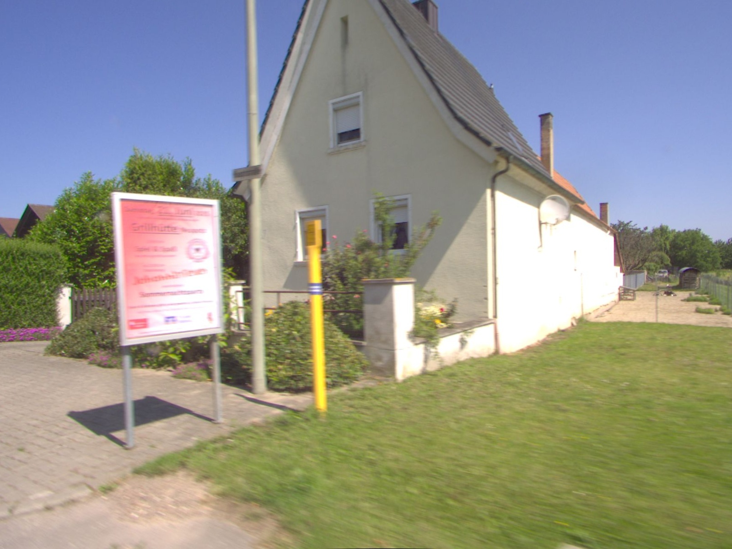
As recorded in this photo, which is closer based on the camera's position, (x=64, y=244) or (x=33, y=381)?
(x=33, y=381)

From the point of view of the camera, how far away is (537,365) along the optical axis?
819 cm

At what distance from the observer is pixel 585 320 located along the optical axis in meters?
17.9

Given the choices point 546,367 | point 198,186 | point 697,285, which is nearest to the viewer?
point 546,367

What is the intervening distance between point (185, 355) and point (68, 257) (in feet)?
29.2

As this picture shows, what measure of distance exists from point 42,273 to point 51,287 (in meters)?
0.44

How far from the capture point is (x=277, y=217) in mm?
13504

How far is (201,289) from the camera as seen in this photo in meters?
4.41

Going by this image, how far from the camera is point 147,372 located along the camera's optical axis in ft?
23.1

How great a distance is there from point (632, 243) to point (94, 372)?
2707 inches

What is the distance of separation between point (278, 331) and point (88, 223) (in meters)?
11.8

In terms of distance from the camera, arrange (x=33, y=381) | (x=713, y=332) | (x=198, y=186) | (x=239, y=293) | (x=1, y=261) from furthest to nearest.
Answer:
(x=198, y=186) > (x=713, y=332) > (x=1, y=261) > (x=239, y=293) > (x=33, y=381)

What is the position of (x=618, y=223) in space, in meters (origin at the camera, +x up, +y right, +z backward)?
(8.56, 44.06, -77.09)

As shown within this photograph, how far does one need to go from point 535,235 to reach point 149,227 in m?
11.2

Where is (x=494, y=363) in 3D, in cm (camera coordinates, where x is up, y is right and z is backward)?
(-158, 238, -819)

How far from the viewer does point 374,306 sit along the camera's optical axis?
6647 mm

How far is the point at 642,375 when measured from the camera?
7.47 metres

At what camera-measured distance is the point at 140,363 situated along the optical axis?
24.3 feet

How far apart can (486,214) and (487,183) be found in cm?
64

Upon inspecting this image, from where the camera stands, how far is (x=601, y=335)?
519 inches

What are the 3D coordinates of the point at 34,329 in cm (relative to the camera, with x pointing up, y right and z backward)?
(-138, -862, -1195)

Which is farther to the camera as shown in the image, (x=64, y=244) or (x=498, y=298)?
(x=64, y=244)

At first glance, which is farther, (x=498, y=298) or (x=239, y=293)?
(x=498, y=298)
